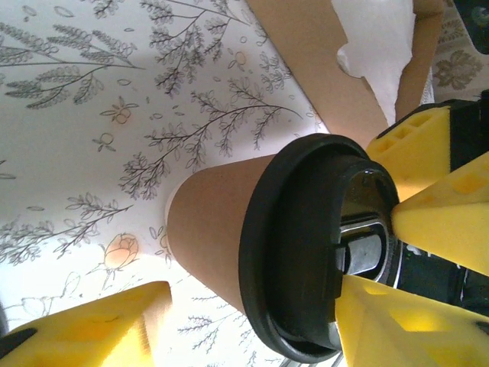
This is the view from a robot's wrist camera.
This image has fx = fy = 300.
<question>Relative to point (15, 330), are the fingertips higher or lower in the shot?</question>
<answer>higher</answer>
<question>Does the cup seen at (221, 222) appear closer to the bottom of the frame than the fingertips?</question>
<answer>no</answer>
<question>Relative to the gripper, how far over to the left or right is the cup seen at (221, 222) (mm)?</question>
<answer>left: 12</answer>
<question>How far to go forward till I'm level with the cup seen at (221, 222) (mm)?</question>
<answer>27</answer>
